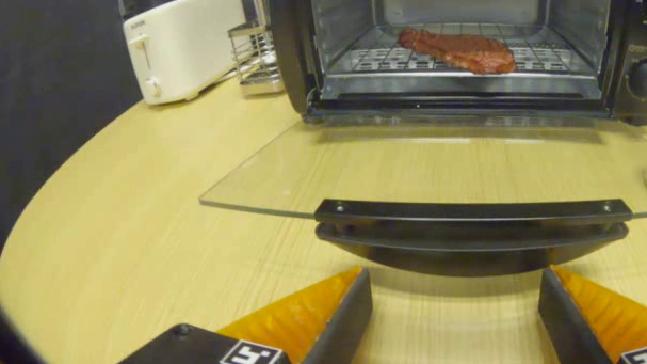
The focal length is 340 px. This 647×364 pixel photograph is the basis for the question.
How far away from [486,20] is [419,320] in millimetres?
429

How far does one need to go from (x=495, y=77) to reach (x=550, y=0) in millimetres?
219

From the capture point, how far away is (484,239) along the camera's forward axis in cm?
12.2

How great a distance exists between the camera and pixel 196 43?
0.460m

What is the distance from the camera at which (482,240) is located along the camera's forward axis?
0.402ft

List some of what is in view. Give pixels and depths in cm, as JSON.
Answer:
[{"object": "door handle", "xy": [471, 230], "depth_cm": 12.3}]

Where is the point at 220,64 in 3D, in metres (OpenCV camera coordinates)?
(-0.187, -0.204, 0.522)

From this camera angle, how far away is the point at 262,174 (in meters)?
0.281

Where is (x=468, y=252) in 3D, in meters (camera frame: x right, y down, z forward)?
(0.054, 0.033, 0.123)

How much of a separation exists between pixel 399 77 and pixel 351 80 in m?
0.045

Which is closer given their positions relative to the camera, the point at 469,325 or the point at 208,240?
the point at 469,325

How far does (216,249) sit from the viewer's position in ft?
0.721

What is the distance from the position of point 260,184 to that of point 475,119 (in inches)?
7.39

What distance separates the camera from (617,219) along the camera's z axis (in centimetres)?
9.7

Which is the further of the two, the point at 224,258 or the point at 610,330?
the point at 224,258

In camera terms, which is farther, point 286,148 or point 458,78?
point 286,148

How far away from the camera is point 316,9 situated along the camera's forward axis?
0.267 metres

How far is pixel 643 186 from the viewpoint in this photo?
16.6cm
